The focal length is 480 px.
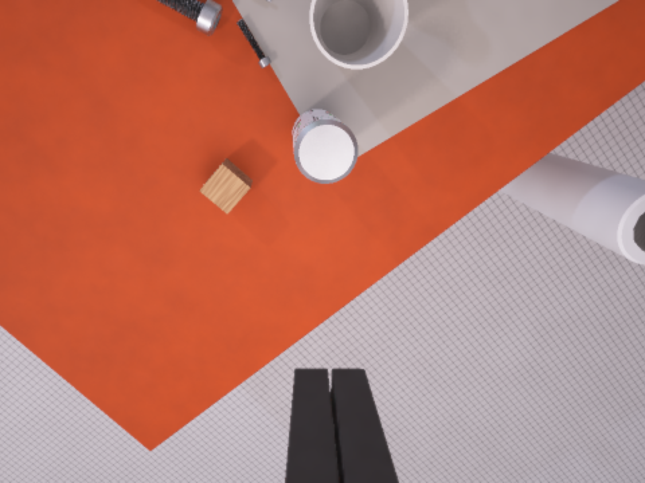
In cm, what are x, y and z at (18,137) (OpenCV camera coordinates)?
(-32.8, -11.2, 49.8)

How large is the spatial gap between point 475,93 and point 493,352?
0.98 m

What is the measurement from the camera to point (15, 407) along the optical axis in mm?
1291

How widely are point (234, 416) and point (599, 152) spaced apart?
1.16m

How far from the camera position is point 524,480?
1.49 m

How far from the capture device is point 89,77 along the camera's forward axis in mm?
485

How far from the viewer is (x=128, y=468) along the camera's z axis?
1385 mm

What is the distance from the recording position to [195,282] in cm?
56.8

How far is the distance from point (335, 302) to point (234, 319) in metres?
0.13

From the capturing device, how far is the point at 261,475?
4.674 ft

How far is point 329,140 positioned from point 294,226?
179 mm

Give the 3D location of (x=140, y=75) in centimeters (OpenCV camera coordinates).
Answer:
(-18.9, -17.2, 48.8)

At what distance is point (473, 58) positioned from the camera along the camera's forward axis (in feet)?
1.67

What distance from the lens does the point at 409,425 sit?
4.593ft
